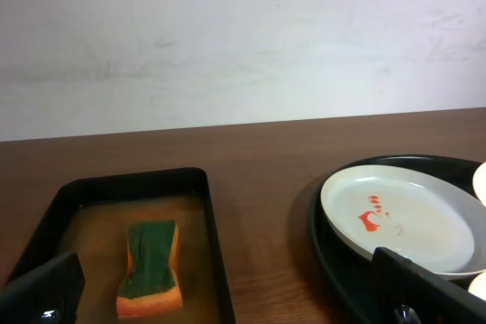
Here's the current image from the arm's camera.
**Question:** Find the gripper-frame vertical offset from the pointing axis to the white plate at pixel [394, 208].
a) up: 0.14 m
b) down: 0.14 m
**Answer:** b

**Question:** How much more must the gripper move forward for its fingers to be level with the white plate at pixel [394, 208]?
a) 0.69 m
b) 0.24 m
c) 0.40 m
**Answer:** b

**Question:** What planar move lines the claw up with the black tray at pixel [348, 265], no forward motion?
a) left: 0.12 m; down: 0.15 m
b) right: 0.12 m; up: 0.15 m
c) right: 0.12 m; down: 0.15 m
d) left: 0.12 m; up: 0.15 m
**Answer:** c

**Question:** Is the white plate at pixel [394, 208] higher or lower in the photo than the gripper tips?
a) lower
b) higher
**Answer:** b

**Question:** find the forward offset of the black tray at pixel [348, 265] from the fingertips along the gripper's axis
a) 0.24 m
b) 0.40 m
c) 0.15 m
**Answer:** c

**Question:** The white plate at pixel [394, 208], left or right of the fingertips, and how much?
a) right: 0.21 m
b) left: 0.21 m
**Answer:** a

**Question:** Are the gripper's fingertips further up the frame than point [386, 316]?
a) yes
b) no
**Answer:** a

